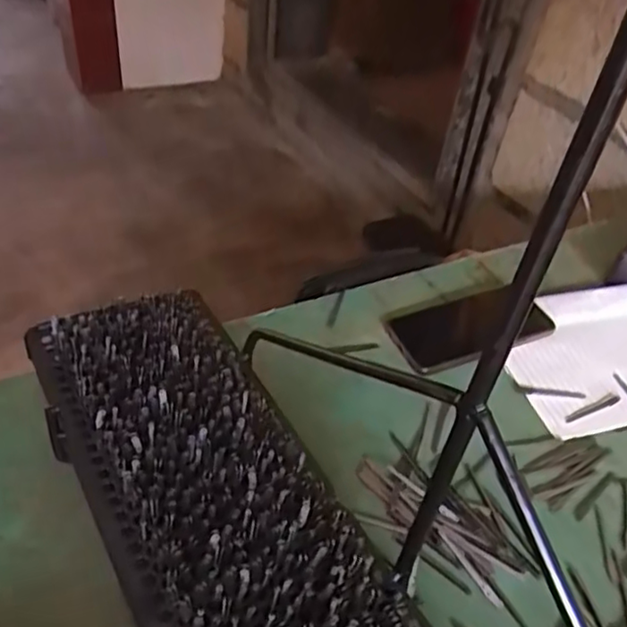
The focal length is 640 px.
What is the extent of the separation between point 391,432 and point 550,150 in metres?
0.97

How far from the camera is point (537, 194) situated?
4.448 ft

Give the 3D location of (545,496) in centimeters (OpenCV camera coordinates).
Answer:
(19.0, 15.1, 51.9)

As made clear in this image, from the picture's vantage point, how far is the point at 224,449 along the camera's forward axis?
417 millimetres

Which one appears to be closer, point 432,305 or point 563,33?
point 432,305

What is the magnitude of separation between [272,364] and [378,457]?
4.95 inches

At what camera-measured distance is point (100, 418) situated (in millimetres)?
430

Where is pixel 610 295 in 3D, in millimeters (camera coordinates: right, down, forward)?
(333, -19, 731)

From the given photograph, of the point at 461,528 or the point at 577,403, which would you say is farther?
the point at 577,403

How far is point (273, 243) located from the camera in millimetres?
1658

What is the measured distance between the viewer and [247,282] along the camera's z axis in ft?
5.61

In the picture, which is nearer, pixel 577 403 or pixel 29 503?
pixel 29 503

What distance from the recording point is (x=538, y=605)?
443 millimetres

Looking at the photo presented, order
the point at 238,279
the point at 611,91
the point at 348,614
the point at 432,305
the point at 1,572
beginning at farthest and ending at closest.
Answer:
the point at 238,279, the point at 432,305, the point at 1,572, the point at 348,614, the point at 611,91

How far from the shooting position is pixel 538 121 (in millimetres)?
1326

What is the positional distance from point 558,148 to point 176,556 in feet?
3.94

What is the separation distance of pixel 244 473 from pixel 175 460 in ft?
0.15

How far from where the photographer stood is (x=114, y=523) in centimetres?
38.9

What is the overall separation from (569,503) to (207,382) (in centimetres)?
31.1

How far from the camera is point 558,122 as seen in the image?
4.235 feet

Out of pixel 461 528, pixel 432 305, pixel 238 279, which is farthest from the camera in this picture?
pixel 238 279

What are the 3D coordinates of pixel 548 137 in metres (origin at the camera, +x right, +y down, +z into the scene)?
(0.465, -0.346, 1.312)

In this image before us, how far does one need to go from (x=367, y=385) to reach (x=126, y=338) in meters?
0.23
